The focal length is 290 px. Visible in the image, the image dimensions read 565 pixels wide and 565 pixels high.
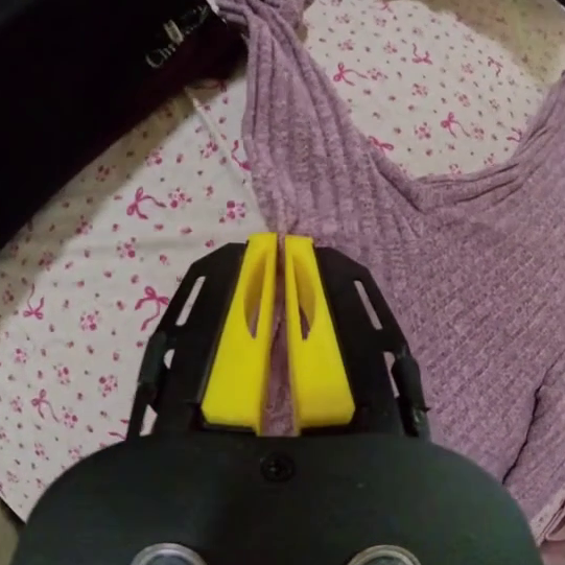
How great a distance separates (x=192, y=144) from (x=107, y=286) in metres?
0.145

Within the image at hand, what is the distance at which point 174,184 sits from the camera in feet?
0.761

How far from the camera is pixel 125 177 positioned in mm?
231

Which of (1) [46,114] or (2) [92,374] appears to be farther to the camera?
(2) [92,374]

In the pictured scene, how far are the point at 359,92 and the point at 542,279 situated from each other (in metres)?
0.265

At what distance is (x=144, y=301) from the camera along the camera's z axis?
0.226 meters

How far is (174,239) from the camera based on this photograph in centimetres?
23.0

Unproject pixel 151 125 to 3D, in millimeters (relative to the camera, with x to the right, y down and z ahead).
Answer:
(-124, -143, 234)

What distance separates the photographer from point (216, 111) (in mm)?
236

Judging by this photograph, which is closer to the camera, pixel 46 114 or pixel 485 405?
pixel 46 114

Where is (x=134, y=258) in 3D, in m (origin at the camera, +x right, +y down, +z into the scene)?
(-0.124, -0.018, 0.228)

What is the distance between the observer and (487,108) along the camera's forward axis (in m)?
0.247

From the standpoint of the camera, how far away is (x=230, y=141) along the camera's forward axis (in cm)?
23.5

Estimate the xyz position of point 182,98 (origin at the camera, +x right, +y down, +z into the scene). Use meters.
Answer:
(-0.097, -0.172, 0.235)

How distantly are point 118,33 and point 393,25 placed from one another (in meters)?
0.309

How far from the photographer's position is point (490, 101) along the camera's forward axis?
0.248 metres

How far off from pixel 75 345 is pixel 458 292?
33.4 cm

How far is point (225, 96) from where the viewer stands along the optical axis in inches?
9.34

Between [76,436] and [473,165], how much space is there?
46.1cm

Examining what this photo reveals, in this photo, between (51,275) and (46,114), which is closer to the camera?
(46,114)

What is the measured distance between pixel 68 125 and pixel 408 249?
0.299 metres
